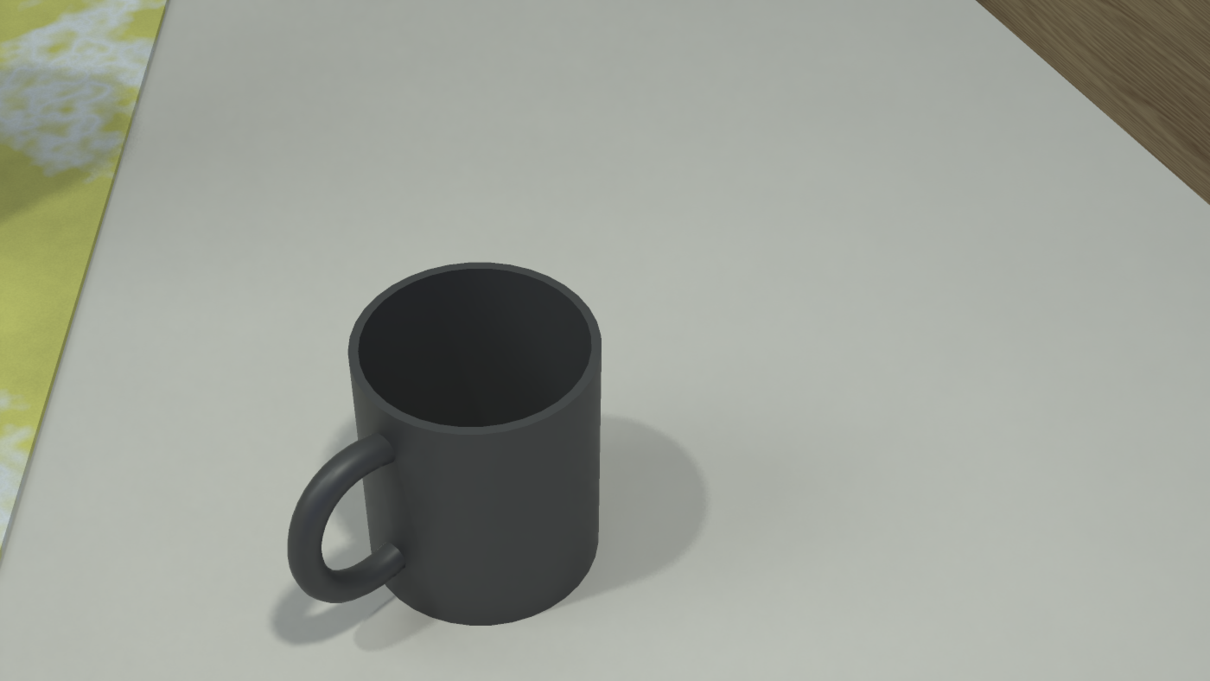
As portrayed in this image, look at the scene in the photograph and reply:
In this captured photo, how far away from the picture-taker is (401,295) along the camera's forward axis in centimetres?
54.5

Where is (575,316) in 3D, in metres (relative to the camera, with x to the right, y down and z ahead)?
(-0.009, -0.007, 0.541)

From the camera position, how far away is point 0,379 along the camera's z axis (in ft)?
2.06

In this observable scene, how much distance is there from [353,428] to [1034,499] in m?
0.23

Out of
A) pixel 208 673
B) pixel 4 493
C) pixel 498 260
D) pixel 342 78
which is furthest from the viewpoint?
pixel 342 78

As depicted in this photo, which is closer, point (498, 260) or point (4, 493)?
point (4, 493)

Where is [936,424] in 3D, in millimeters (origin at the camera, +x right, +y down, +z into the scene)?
(116, 30, 623)

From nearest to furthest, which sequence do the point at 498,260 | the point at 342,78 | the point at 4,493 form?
the point at 4,493
the point at 498,260
the point at 342,78

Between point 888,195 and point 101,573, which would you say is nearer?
point 101,573

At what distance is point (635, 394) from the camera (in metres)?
0.63

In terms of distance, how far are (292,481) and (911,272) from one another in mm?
250

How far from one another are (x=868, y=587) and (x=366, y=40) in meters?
0.37

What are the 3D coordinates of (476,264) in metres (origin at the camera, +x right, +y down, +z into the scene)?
(-0.040, -0.024, 0.551)

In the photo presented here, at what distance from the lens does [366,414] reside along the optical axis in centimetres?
51.5

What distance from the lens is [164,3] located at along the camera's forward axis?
31.96 inches

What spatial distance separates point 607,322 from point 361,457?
17.5cm

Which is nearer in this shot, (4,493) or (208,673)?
(208,673)

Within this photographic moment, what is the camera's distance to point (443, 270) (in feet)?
1.80

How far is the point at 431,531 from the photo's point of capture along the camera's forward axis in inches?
20.80

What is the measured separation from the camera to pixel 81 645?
548 millimetres

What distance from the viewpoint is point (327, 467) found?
50.3cm

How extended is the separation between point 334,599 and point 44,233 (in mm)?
243

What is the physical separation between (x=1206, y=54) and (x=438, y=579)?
74.80 inches
